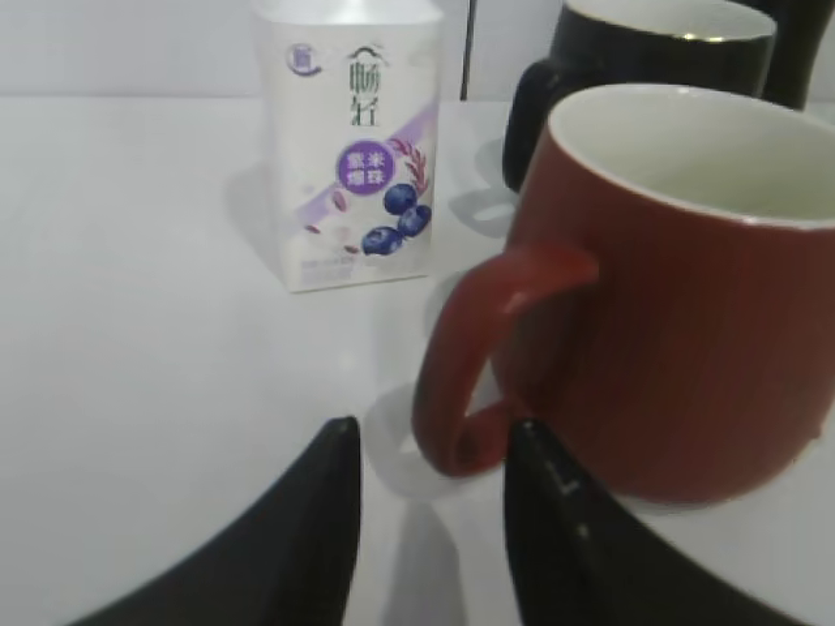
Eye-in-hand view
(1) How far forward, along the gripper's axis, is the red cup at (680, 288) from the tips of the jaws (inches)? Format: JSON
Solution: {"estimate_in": 0.7}
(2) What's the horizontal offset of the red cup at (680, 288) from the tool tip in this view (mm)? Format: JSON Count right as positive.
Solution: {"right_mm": 48}
